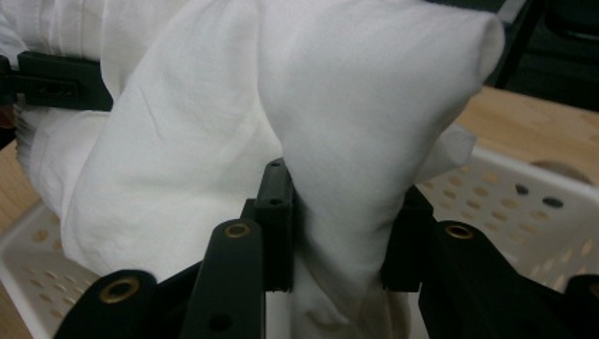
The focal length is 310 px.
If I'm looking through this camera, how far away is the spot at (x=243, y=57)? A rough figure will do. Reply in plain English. Maybe 0.10 m.
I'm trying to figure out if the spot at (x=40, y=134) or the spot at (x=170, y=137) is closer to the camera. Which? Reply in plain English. Going with the spot at (x=170, y=137).
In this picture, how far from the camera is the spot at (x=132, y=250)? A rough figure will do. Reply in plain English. Maybe 0.11 m.
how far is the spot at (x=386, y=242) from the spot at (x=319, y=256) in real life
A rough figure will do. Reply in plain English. roughly 0.02 m
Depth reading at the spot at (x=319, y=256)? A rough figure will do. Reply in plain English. It's roughly 0.08 m from the lens.
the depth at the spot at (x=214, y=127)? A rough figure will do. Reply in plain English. It's roughly 0.10 m from the lens.
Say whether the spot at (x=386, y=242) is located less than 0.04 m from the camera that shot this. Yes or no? no
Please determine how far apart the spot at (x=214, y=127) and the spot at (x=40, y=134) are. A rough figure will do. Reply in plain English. I'd say 0.11 m.
